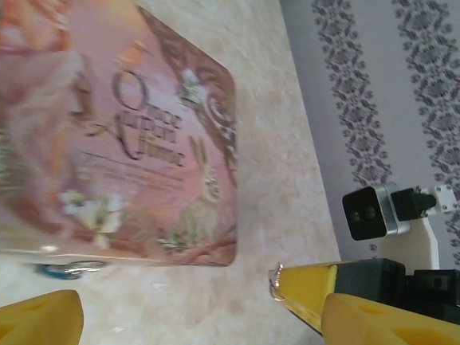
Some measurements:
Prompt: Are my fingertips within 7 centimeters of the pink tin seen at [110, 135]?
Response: No.

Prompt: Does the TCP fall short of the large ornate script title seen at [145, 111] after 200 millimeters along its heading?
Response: No.

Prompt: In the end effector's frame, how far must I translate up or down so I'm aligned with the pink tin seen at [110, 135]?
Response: 2.1 centimeters up.

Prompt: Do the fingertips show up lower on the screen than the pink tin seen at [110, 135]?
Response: Yes.

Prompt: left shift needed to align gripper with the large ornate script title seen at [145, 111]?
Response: Yes.

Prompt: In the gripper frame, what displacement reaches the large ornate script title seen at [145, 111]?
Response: 3.8 centimeters to the left; 2.9 centimeters up; 14.4 centimeters forward.

